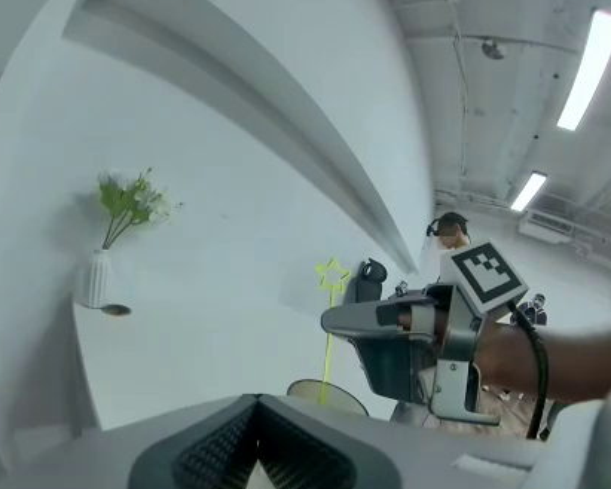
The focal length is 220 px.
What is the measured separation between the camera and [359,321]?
21.1 centimetres

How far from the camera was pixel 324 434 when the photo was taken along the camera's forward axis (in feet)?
0.21

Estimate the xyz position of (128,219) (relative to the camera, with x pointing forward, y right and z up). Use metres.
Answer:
(0.372, -0.353, 0.066)

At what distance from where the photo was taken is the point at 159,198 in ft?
1.34

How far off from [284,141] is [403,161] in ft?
4.45

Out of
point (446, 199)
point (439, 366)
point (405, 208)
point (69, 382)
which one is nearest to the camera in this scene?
point (439, 366)

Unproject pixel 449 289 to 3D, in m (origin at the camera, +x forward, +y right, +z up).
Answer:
(0.190, 0.130, -0.035)

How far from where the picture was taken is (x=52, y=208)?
0.936 feet

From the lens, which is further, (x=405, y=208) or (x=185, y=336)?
(x=405, y=208)

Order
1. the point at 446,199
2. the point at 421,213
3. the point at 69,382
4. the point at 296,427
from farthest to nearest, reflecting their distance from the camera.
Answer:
the point at 446,199 → the point at 421,213 → the point at 69,382 → the point at 296,427

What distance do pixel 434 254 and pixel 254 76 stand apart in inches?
193.50

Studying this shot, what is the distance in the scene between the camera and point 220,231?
26.49 inches

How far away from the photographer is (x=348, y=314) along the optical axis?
220 millimetres

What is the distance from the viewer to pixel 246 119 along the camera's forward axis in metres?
0.69

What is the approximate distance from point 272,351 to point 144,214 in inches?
15.75

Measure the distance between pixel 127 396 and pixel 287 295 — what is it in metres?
0.88

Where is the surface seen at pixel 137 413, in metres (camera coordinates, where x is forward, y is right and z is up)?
(0.153, -0.175, -0.181)

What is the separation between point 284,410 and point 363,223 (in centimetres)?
170.4

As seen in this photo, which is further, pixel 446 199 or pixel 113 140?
pixel 446 199

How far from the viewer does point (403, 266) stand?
3.62 meters

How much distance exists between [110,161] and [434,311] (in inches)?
24.78

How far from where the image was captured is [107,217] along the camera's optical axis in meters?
0.39

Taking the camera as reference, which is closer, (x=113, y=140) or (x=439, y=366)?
(x=439, y=366)
